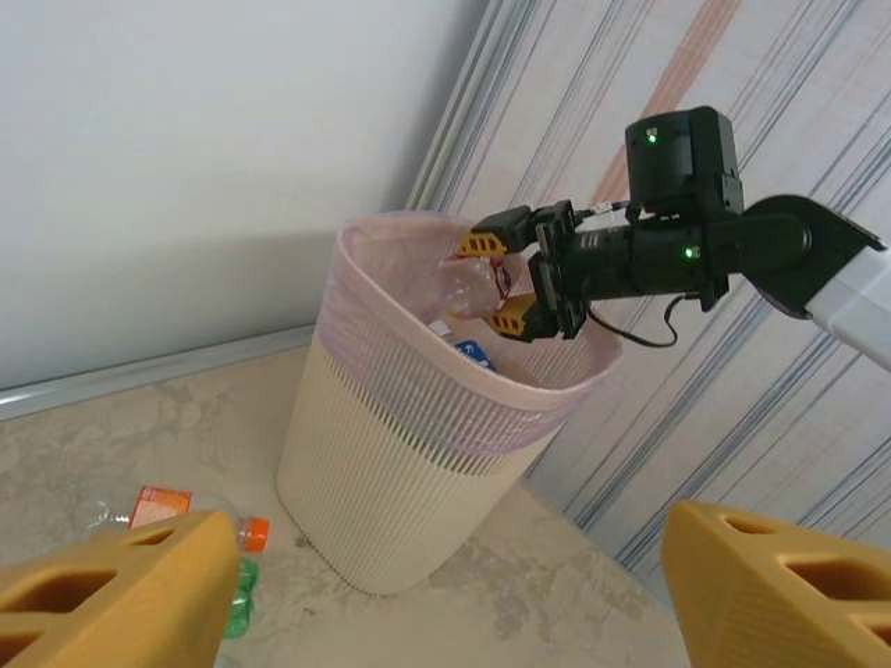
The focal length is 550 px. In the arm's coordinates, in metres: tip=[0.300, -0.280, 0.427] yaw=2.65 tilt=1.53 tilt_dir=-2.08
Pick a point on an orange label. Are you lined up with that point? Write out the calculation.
Orange label: pixel (159, 504)
Going straight down, the gripper lands: below the image
Error right in the image ≈ -0.115 m
Error up in the image ≈ 0.264 m
Image right, in the arm's axes = (cos(yaw), sin(yaw)) = (cos(2.65), sin(2.65)) = (-0.882, 0.472)
Image up, in the arm's axes = (-sin(yaw), cos(yaw)) = (-0.472, -0.882)
Move = error right · image right + error up · image up = -0.115 · (-0.882, 0.472) + 0.264 · (-0.472, -0.882) = (-0.023, -0.287) m
Target = tip + move = (0.300, -0.280) + (-0.023, -0.287) = (0.277, -0.567) m
Length of the move = √((-0.023)² + (-0.287)²) = 0.288 m
Lined up (within 0.02 m)? 0.288 ≥ 0.02, so no
